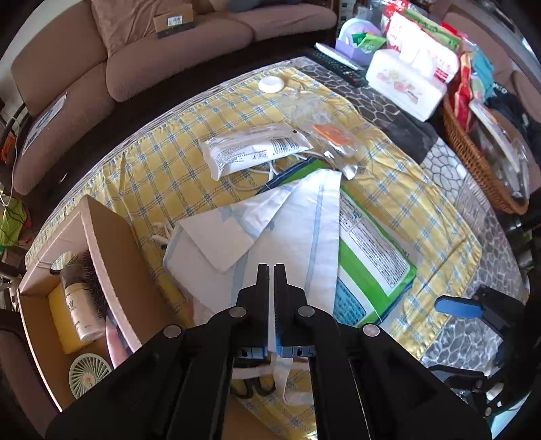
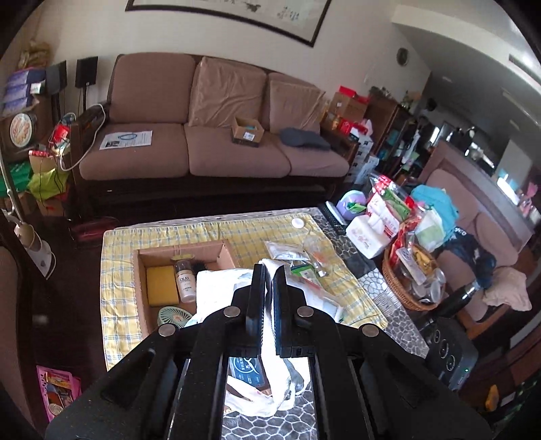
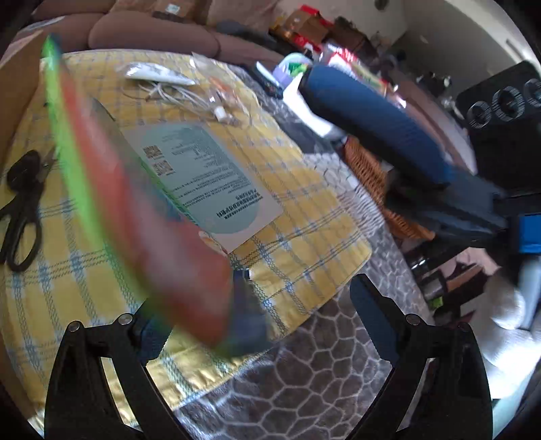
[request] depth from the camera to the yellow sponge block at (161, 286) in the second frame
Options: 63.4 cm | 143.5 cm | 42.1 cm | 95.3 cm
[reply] 42.1 cm
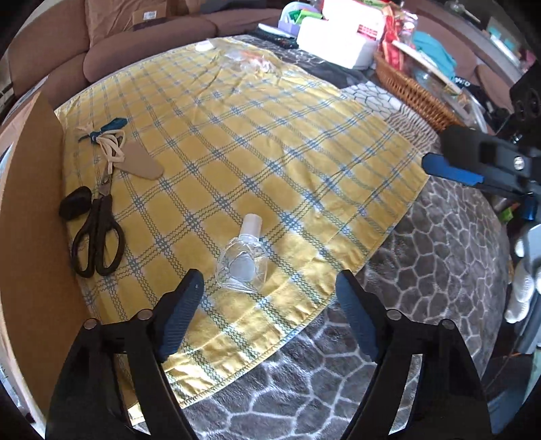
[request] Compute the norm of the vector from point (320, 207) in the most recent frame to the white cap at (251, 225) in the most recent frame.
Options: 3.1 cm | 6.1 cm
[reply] 6.1 cm
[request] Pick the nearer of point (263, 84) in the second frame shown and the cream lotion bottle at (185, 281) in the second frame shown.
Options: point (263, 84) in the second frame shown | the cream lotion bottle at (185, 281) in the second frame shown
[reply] the cream lotion bottle at (185, 281) in the second frame shown
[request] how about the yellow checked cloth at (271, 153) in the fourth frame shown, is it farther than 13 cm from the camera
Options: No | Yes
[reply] Yes
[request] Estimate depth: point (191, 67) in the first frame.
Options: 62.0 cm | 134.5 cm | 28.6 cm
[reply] 62.0 cm
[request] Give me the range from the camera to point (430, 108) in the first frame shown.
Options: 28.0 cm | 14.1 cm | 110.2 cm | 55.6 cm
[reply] 28.0 cm
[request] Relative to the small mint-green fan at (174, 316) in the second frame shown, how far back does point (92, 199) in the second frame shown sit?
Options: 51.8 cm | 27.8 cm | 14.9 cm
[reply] 51.8 cm
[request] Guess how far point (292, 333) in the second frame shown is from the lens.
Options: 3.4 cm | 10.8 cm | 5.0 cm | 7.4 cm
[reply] 7.4 cm
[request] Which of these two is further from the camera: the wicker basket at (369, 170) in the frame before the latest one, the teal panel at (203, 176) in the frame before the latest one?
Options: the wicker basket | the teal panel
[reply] the wicker basket
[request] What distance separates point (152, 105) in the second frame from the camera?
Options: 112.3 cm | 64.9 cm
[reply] 112.3 cm
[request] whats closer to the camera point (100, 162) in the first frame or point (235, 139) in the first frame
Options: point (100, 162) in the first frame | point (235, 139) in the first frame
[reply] point (235, 139) in the first frame
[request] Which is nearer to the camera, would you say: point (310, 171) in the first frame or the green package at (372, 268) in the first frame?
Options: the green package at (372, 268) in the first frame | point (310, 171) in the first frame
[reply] the green package at (372, 268) in the first frame
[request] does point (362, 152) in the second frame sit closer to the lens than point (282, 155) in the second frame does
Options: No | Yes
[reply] No
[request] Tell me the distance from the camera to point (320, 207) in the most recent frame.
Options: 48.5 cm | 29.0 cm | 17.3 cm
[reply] 17.3 cm
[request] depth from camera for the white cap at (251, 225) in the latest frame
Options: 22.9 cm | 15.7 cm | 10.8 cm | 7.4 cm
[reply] 15.7 cm
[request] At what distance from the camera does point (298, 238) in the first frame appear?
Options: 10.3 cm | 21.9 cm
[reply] 21.9 cm
